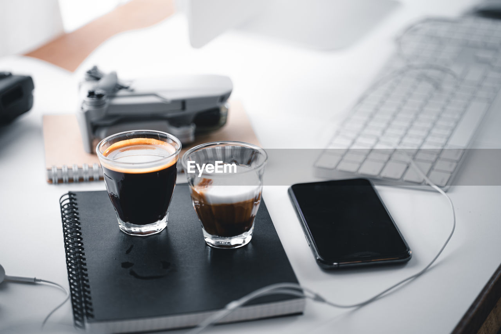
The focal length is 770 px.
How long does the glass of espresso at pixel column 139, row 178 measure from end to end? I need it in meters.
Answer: about 0.078 m
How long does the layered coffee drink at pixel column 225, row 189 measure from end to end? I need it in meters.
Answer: about 0.077 m
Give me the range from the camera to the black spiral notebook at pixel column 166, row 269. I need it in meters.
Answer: about 0.543 m
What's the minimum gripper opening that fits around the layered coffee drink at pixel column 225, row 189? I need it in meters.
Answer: about 0.050 m
